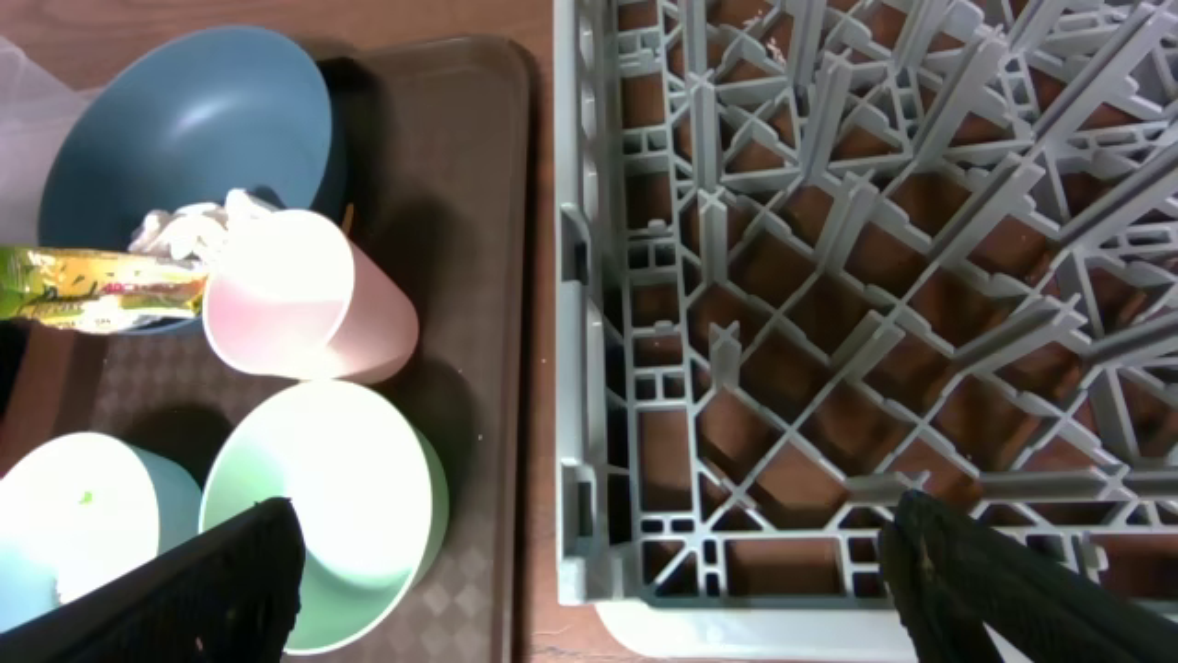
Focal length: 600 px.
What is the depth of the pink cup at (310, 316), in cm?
27.1
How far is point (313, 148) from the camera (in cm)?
37.7
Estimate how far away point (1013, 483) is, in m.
0.235
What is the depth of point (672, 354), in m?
0.292
